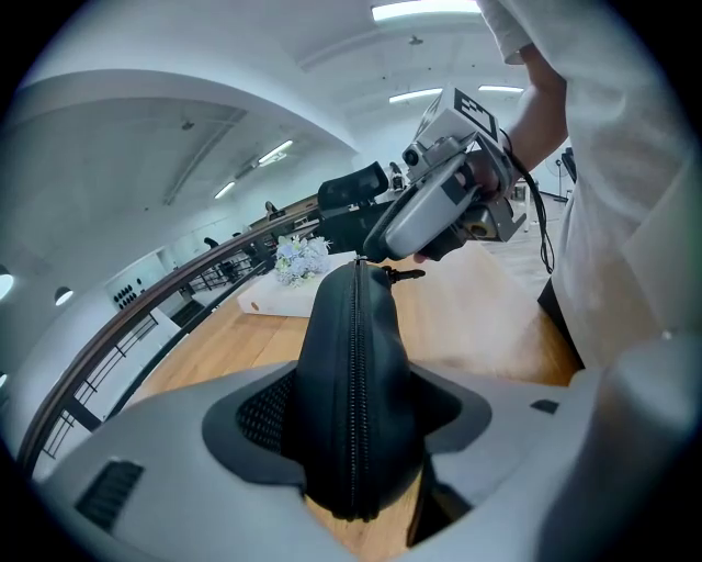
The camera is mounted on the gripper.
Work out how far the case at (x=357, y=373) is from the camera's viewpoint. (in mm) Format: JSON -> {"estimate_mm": 75}
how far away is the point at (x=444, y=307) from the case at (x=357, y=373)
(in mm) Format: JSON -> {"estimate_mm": 265}
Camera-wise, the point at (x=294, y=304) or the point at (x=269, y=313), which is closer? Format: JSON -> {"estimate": "point at (x=294, y=304)"}
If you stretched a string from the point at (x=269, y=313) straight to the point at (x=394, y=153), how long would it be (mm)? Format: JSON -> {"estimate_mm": 4770}
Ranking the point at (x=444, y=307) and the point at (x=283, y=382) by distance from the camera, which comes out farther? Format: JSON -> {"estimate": "point at (x=444, y=307)"}
